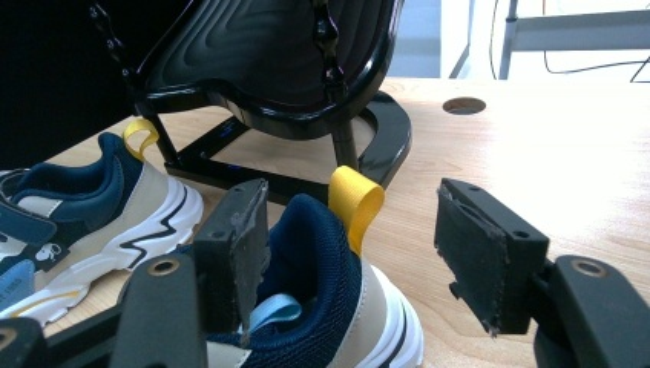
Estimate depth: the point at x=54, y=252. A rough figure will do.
237 millimeters.
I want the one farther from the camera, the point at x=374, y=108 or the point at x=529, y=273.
The point at x=374, y=108.
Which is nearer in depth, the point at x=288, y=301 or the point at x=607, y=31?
The point at x=288, y=301.
